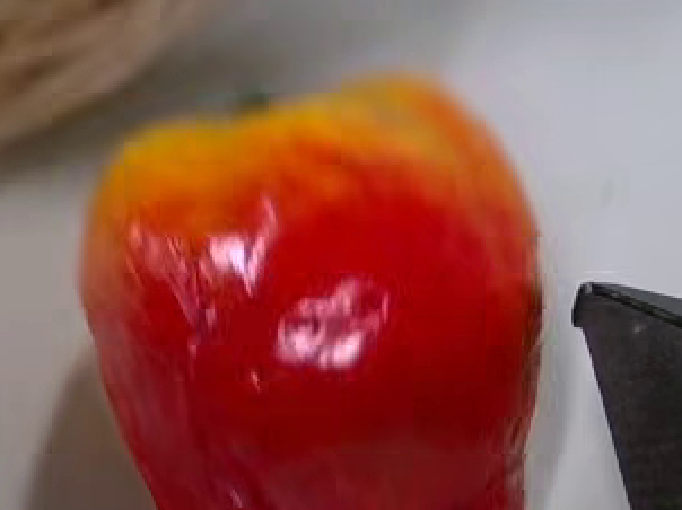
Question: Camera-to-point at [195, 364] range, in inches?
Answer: ~3.3 inches

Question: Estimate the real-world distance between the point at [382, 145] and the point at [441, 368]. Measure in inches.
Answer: ~0.9 inches

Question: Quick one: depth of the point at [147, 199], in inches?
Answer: ~3.4 inches

